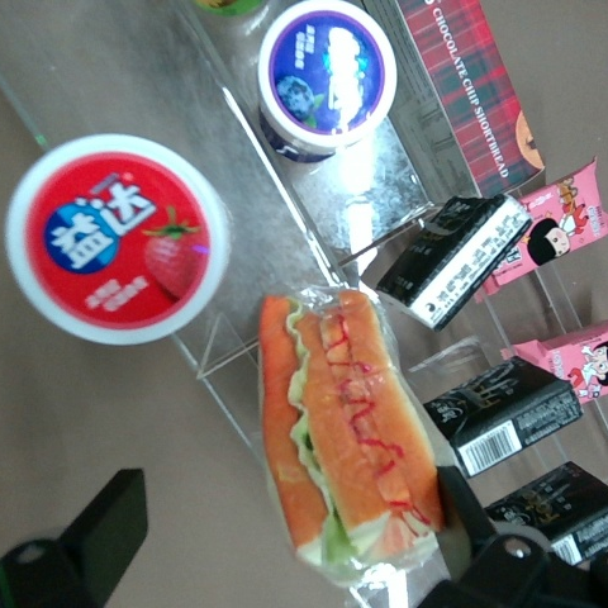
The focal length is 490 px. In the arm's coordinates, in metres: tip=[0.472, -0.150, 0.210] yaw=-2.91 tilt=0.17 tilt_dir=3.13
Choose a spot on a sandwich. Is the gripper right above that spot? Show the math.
Sandwich: pixel (346, 432)
Spot straight below the gripper: (292, 472)
Error right in the picture: about 0.016 m
Error up in the picture: about 0.018 m
Picture right, in the arm's axes = (cos(yaw), sin(yaw)) = (cos(-2.91), sin(-2.91)) = (-0.973, -0.230)
Picture up, in the arm's axes = (-sin(yaw), cos(yaw)) = (0.230, -0.973)
Move = error right * picture right + error up * picture up = 0.016 * (-0.973, -0.230) + 0.018 * (0.230, -0.973) = (-0.011, -0.021) m
New position = tip + move = (0.472, -0.150) + (-0.011, -0.021) = (0.461, -0.171) m
Distance to move = sqrt((-0.011)^2 + (-0.021)^2) = 0.024 m
Lined up (within 0.02 m)? 0.024 >= 0.02, so no
